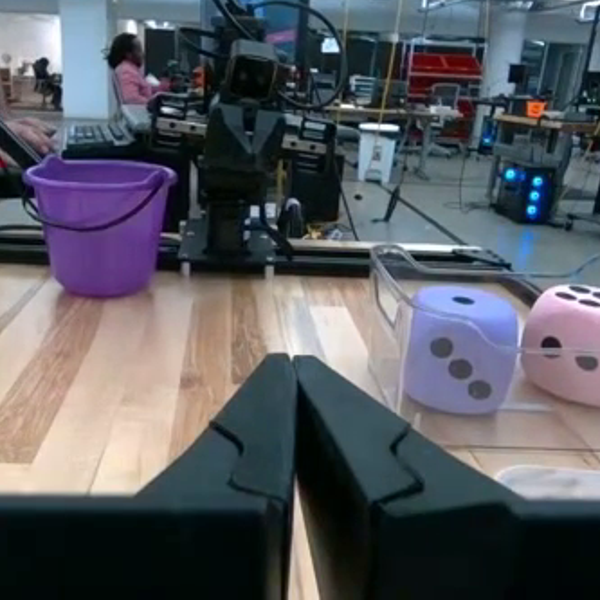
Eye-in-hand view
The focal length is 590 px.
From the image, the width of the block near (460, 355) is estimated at 0.076 meters.
